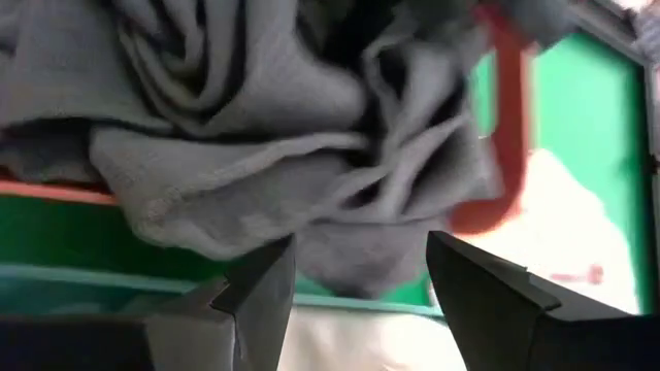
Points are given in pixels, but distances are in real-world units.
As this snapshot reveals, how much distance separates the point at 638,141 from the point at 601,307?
1.775 feet

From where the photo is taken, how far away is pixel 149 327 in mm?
34

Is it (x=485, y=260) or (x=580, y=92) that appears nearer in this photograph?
(x=485, y=260)

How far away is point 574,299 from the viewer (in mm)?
63

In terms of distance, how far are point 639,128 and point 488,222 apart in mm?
474

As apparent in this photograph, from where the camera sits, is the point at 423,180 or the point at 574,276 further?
the point at 574,276

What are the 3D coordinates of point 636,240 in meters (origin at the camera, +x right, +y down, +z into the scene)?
(0.380, 0.068, 0.417)

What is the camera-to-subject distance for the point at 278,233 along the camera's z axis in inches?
4.08

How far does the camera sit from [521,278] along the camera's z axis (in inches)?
2.81

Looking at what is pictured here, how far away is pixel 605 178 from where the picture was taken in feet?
1.34

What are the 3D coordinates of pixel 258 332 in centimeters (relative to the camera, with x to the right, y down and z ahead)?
(-1.6, 3.0, 6.9)

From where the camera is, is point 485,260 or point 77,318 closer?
point 77,318

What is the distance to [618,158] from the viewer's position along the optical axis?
426mm

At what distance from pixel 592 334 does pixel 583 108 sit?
0.47 meters

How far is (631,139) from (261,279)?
0.56m

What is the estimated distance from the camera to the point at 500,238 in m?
0.27

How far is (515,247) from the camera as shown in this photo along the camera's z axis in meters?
0.27
